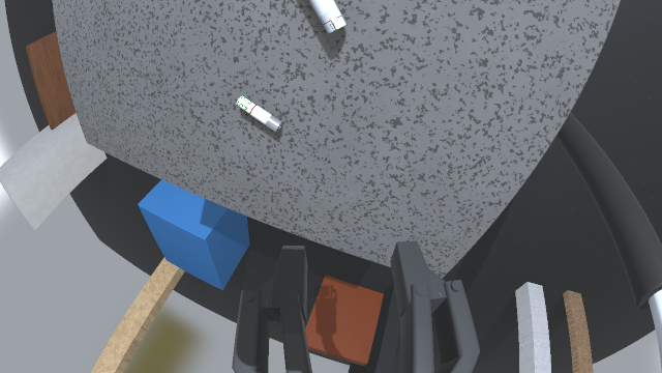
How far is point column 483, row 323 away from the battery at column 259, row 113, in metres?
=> 2.48 m
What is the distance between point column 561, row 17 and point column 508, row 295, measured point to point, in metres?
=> 2.03 m
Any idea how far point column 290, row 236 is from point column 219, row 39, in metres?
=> 1.66 m
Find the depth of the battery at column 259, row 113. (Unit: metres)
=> 0.23 m
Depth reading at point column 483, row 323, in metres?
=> 1.90 m
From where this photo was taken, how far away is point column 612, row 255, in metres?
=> 1.07 m
